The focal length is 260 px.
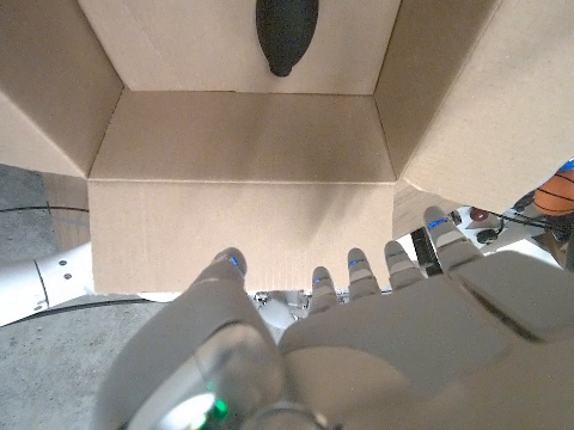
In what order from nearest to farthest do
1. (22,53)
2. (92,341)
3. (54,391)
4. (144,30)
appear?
(22,53)
(144,30)
(54,391)
(92,341)

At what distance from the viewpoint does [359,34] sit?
0.926ft

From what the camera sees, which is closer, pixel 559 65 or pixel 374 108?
pixel 559 65

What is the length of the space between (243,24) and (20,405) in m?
0.854

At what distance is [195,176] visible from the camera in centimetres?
27.2

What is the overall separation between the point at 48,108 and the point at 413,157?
1.021 feet

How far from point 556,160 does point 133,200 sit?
14.45 inches

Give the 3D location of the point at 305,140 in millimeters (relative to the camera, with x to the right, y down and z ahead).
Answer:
(21, -75, 295)

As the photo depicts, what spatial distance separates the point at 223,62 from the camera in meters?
0.306

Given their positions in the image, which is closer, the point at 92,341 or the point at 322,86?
the point at 322,86

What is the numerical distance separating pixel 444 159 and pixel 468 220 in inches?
31.46

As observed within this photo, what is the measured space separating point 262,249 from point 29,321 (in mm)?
760

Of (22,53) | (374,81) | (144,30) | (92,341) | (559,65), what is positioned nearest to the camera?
(559,65)

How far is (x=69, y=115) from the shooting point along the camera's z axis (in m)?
0.250

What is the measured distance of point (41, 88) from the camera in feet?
0.733

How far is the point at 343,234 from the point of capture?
270 mm

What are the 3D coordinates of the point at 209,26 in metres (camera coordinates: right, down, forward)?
(-0.076, -0.172, 0.278)

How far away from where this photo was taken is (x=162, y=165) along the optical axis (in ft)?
0.911

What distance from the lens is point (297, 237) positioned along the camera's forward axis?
27.0 centimetres

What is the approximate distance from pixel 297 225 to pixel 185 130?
156mm

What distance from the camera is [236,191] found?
10.63 inches

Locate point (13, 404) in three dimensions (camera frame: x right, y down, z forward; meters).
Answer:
(-0.601, 0.386, 0.603)

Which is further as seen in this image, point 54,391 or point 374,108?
point 54,391
